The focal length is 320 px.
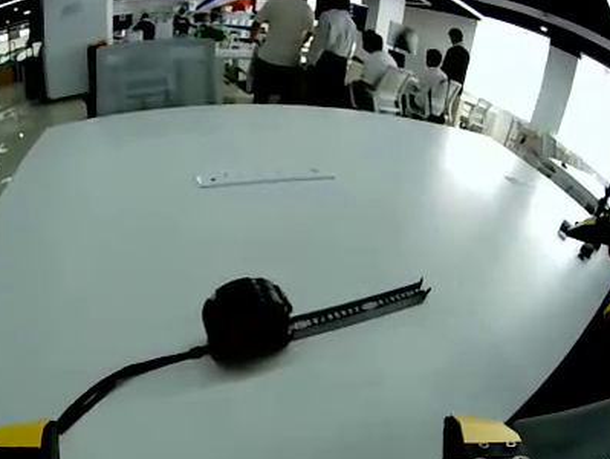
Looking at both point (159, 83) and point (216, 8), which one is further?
point (216, 8)

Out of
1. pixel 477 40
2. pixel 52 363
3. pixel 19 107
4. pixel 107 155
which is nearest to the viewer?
pixel 52 363

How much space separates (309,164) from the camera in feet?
2.433

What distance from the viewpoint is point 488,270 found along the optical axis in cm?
54.7

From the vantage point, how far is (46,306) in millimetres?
300

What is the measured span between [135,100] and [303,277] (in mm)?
997

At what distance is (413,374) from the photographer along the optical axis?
0.338m

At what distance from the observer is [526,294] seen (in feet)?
1.694

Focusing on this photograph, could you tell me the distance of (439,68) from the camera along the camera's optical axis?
3.458m

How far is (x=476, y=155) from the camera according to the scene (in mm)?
1231

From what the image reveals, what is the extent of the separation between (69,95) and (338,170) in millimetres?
5484

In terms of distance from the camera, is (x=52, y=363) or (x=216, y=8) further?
(x=216, y=8)

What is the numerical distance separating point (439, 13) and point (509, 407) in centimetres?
716.5

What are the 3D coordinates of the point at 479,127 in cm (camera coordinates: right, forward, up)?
(295.9, 474.2, 176.1)

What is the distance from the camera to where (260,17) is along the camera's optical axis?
9.250 feet

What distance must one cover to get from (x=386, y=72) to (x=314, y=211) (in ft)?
10.889

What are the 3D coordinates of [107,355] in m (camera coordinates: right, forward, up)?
(-0.205, 0.277, -0.130)

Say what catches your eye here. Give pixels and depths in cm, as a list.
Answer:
- tape measure (246, 319): 28.2 cm
